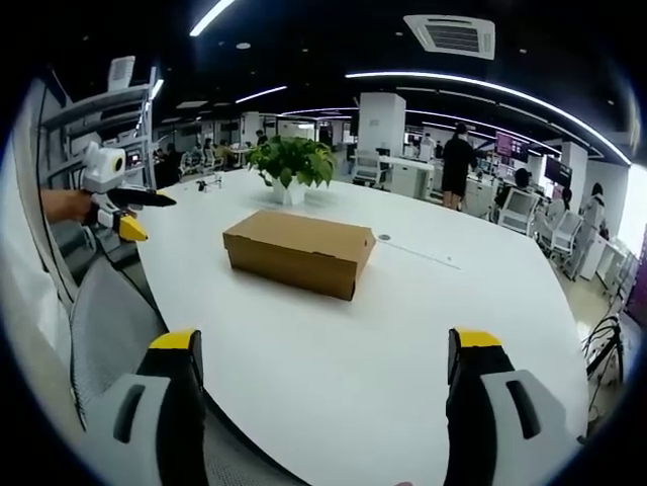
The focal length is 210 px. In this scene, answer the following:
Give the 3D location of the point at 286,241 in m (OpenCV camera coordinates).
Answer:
(-0.073, 0.004, 0.410)

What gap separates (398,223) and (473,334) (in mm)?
712

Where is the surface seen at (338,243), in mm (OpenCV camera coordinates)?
(27, 8, 410)

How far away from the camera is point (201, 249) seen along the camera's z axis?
0.54m

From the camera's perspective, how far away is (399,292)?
416mm

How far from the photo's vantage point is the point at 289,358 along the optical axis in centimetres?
27.4

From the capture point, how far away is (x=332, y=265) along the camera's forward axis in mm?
373

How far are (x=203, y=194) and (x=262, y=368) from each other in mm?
1106

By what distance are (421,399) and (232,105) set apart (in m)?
7.42

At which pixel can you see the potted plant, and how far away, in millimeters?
(293, 162), 782 millimeters

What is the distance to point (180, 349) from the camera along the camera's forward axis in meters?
0.07

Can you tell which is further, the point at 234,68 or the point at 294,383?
the point at 234,68

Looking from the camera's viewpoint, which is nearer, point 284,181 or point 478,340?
point 478,340

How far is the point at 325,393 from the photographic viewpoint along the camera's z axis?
0.742ft

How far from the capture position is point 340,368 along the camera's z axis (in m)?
0.26

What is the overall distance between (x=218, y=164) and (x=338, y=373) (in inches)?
236.20

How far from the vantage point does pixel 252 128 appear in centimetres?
563.1

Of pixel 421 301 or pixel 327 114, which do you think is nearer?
pixel 421 301
